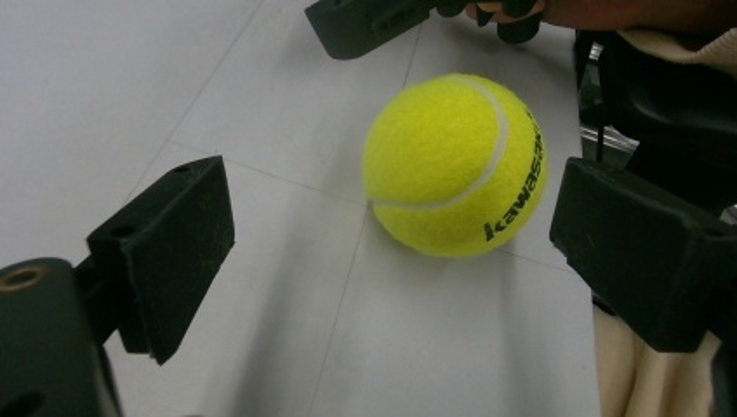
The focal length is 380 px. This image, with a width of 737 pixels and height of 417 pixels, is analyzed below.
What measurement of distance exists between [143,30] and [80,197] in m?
0.099

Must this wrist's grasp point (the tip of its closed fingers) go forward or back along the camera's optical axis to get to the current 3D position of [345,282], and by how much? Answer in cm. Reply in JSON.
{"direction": "forward", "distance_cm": 4.4}

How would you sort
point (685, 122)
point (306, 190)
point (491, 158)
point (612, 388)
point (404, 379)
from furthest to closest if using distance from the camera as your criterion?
point (612, 388) → point (685, 122) → point (306, 190) → point (404, 379) → point (491, 158)

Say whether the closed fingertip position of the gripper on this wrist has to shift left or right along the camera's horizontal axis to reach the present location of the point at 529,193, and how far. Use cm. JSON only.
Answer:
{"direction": "right", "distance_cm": 4.8}

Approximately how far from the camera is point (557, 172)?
0.206 metres

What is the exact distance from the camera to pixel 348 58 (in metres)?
0.144

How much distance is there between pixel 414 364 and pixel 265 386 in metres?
0.054

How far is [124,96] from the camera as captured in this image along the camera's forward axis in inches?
6.70

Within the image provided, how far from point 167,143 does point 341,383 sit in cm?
12.3

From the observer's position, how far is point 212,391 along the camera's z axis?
12.4 centimetres

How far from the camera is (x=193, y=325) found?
132 millimetres

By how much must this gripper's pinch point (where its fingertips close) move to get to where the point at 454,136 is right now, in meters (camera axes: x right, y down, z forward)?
(0.022, -0.018, 0.010)

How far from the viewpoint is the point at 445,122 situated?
11.9 centimetres

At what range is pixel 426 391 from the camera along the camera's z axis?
138mm

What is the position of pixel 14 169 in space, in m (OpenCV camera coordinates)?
(-0.136, -0.015, 0.144)

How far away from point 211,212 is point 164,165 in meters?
0.097

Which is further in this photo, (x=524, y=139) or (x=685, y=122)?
(x=685, y=122)

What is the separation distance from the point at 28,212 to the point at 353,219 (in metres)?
0.122

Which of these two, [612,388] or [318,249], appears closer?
[318,249]

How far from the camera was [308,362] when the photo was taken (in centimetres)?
13.4

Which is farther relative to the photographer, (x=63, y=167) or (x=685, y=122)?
(x=685, y=122)

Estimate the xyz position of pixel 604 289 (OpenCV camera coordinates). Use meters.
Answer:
(0.052, 0.018, 0.084)

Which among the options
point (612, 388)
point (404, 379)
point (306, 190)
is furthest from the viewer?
point (612, 388)

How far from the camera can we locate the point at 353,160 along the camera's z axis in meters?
0.181

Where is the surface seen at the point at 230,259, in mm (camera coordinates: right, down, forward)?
(-53, 20, 146)

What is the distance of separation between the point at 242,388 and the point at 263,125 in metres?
0.113

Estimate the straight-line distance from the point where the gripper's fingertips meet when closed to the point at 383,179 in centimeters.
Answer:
2.3
